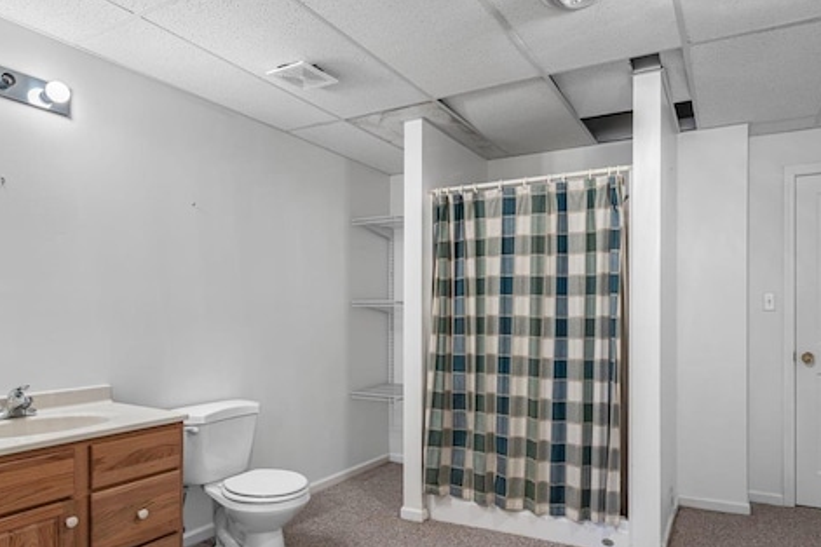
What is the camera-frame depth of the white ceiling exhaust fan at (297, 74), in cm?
254.3
